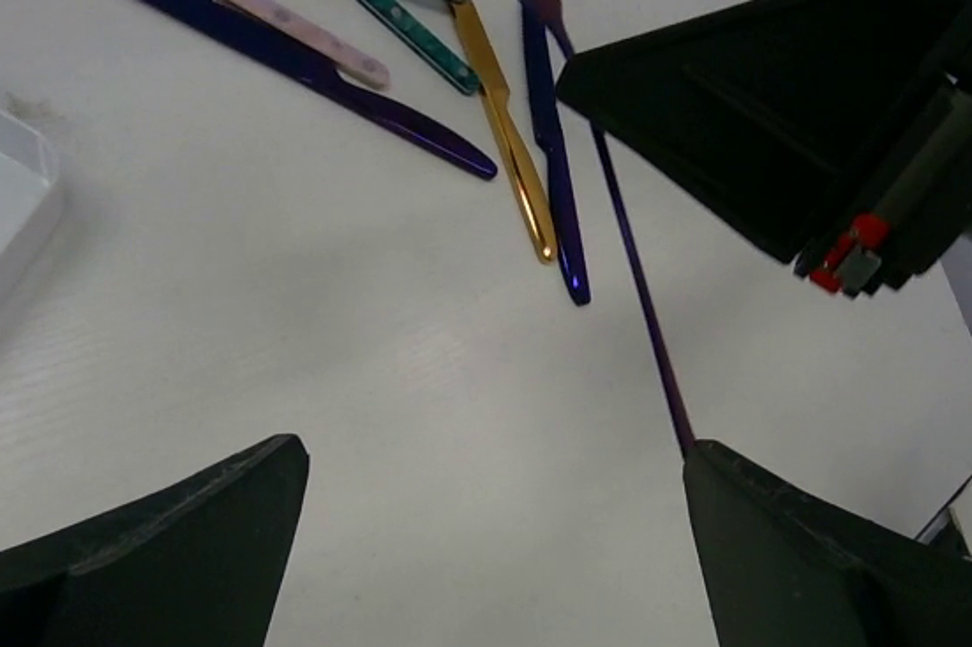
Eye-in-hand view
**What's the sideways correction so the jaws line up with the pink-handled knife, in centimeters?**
Left by 7.6cm

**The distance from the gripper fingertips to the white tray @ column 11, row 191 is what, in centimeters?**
24.3cm

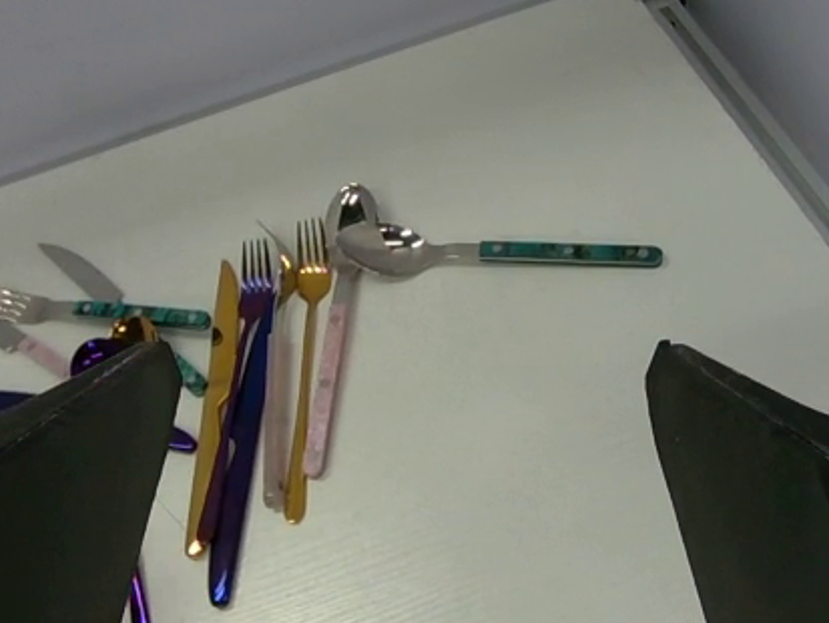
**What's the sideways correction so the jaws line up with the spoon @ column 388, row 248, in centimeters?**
Left by 1.4cm

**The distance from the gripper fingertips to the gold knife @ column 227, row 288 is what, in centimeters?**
42.7cm

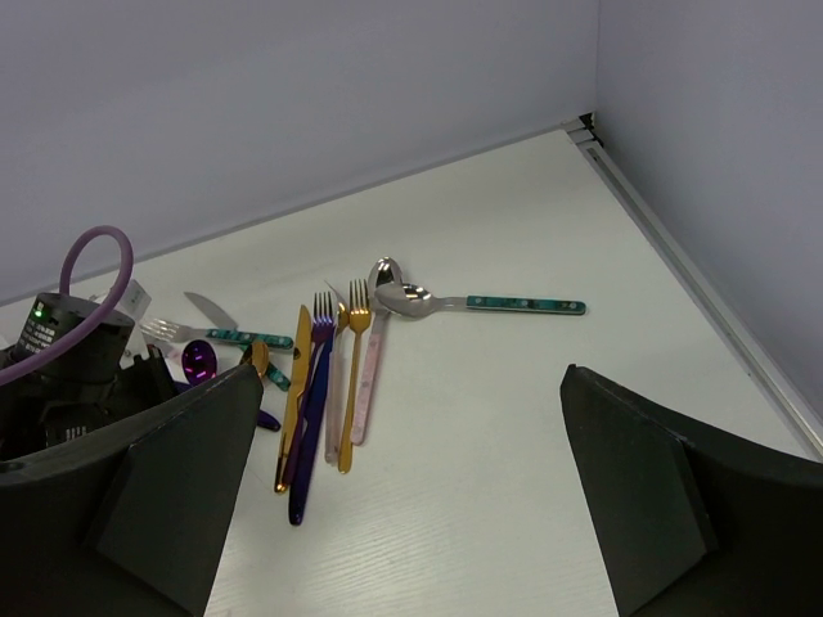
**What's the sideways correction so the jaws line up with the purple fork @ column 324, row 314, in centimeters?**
Left by 9.2cm

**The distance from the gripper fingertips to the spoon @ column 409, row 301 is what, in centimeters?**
37.8cm

